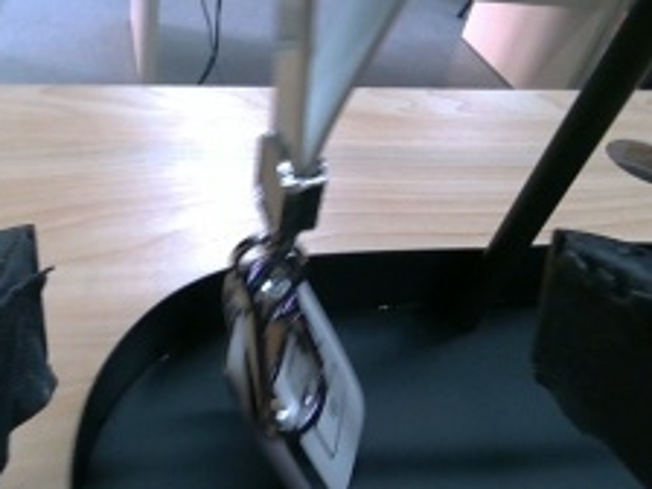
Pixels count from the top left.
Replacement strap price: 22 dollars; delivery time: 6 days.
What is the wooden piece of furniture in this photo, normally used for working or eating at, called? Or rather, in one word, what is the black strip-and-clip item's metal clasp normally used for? Fastening
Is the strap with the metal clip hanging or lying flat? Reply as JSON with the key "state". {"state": "hanging"}
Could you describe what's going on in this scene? A strap with a metal clip and rings hangs in the middle of the view, with a flat, pale, card-like piece dangling from it. Below is a dark tray with a rounded corner, resting on a light wood-grain surface. Dark gripper fingers show at the left and right edges, and a grey floor with a dark cable is visible in the background.
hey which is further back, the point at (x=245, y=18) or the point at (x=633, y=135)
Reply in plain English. Of the two, the point at (x=245, y=18) and the point at (x=633, y=135), the farther is the point at (x=245, y=18).
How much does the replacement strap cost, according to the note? The replacement strap costs 22 dollars.
